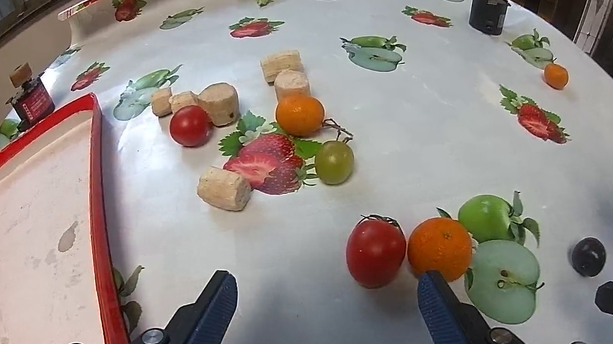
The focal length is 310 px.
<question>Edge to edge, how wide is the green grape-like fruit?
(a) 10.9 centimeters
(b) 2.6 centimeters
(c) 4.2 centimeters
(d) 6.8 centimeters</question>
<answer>(b) 2.6 centimeters</answer>
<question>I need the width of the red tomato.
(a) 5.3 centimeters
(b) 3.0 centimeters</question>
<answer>(b) 3.0 centimeters</answer>
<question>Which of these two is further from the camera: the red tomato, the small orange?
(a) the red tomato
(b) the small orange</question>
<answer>(b) the small orange</answer>
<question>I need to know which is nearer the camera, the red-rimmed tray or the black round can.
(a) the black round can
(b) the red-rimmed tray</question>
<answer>(b) the red-rimmed tray</answer>
